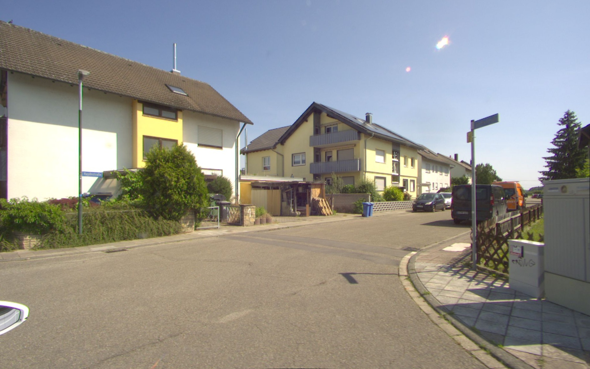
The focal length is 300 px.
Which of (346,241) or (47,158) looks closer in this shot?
(346,241)

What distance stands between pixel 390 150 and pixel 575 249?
29976 mm

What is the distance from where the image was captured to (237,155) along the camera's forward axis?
2269cm

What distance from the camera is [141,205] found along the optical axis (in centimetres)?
1316

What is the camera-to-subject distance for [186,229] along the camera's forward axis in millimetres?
12264

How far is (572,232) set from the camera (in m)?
3.78

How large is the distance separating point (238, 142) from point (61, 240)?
585 inches

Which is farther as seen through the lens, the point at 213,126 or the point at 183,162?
the point at 213,126

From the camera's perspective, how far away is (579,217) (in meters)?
3.70

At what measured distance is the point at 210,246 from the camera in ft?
30.2

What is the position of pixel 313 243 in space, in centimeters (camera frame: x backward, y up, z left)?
(-955, -161, -57)

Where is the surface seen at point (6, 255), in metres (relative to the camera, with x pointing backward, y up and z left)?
(-7.84, -1.62, 7.50)

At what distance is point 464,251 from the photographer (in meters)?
8.11

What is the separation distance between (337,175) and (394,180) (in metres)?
7.18

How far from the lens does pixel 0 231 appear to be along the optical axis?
28.1ft

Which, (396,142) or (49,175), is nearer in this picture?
(49,175)

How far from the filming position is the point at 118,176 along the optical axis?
1461cm

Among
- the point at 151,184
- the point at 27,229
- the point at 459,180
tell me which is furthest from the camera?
the point at 459,180

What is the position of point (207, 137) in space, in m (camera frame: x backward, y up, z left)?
(-20.95, 3.49, 6.09)

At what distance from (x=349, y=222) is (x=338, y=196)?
8783 millimetres

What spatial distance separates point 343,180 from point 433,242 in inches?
865

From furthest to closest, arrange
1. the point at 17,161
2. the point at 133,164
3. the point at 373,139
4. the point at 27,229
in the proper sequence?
the point at 373,139
the point at 133,164
the point at 17,161
the point at 27,229

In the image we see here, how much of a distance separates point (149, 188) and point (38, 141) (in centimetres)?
753
